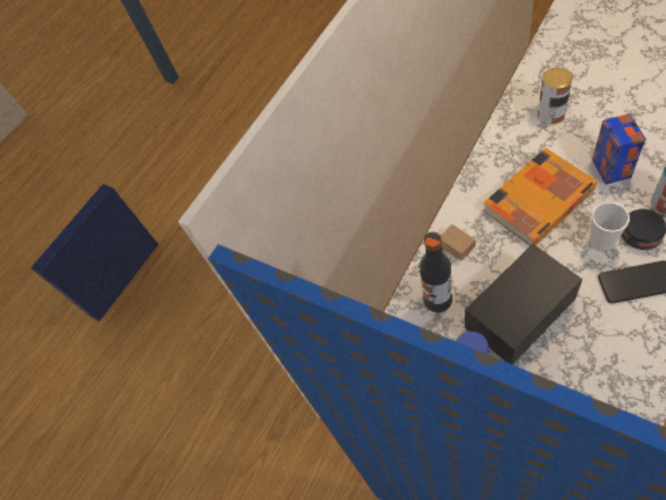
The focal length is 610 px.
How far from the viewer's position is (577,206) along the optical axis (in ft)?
4.267

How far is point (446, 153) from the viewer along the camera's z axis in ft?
7.364

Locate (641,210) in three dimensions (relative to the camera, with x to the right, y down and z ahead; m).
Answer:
(0.643, -0.084, 1.226)

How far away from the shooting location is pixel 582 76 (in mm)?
1494

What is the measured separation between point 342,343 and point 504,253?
0.693 metres

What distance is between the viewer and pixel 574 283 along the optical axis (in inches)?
43.99

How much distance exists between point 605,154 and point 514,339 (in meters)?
0.489

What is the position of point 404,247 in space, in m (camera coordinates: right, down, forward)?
(0.261, -0.007, 2.187)

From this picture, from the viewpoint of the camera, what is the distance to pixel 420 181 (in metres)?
2.095

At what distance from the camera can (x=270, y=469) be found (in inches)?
78.24

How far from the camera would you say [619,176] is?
1.297 meters

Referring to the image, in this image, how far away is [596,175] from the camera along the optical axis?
4.376ft

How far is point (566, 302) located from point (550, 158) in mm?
367

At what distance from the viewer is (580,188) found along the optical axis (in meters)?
1.287

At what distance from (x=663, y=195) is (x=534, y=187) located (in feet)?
0.859

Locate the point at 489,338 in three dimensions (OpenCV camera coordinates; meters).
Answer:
(0.298, 0.168, 1.131)
